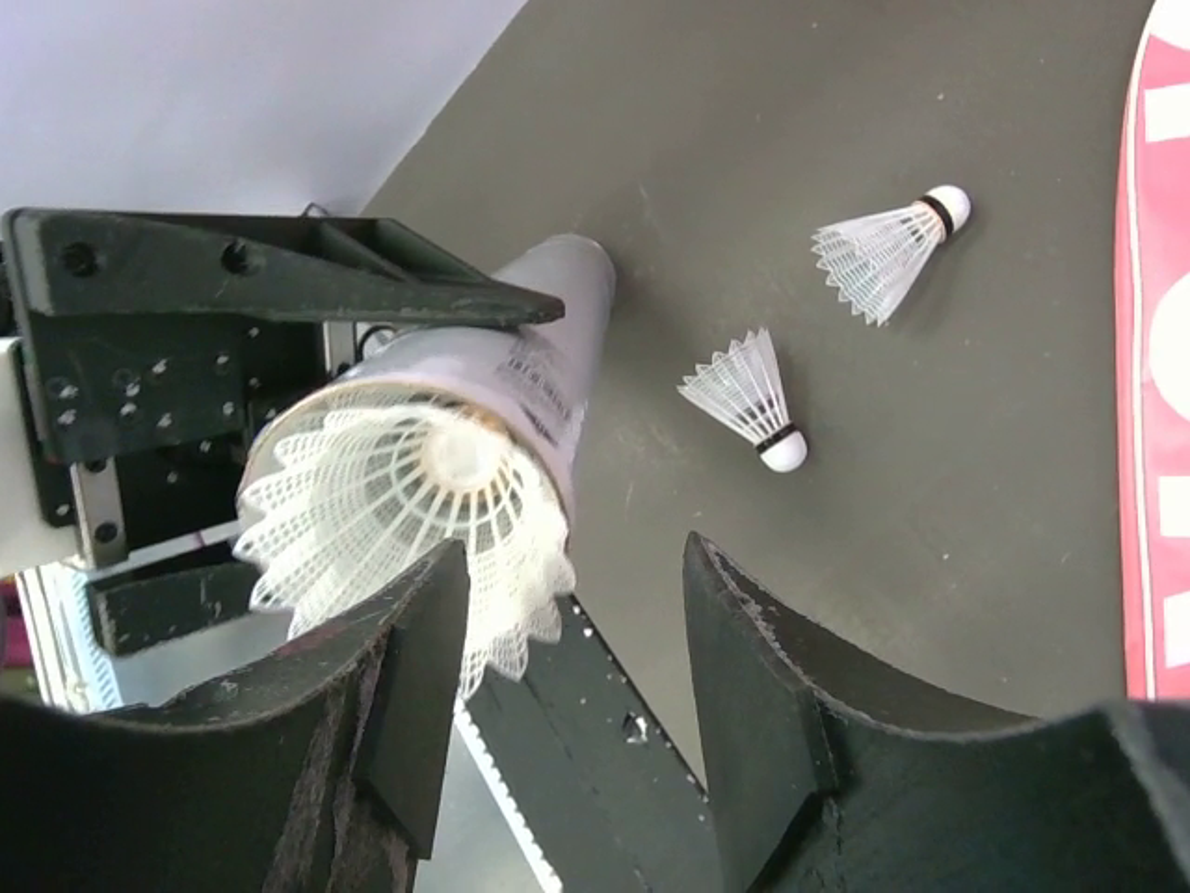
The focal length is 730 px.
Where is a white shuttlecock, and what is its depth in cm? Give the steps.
Pixel: (737, 389)
Edge pixels: (718, 354), (796, 467)
Size in pixels = sqrt((796 - 718)**2 + (467 - 354)**2) = 137 px
Physical size ~ 7.9 cm
Depth = focal length * physical size / size in pixels = 730 * 7.9 / 137 = 42.1 cm
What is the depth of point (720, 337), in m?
0.471
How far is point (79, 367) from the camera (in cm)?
17.5
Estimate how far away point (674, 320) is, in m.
0.490
